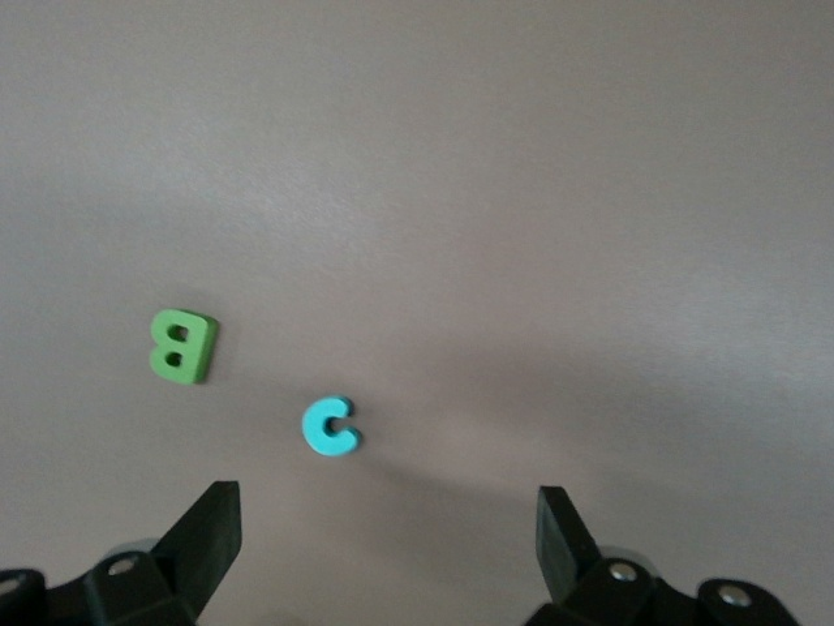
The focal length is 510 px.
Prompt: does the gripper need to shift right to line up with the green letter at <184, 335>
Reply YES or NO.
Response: NO

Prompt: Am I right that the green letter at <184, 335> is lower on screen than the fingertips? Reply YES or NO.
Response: NO

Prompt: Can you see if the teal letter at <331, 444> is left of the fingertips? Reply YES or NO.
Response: YES

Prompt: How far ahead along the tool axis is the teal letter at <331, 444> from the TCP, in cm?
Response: 5.5cm

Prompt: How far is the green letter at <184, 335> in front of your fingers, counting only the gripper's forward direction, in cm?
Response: 6.7cm

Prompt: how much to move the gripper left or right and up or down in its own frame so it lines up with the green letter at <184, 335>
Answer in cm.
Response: left by 9.7cm, up by 4.9cm

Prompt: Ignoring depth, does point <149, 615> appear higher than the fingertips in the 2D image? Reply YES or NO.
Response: NO

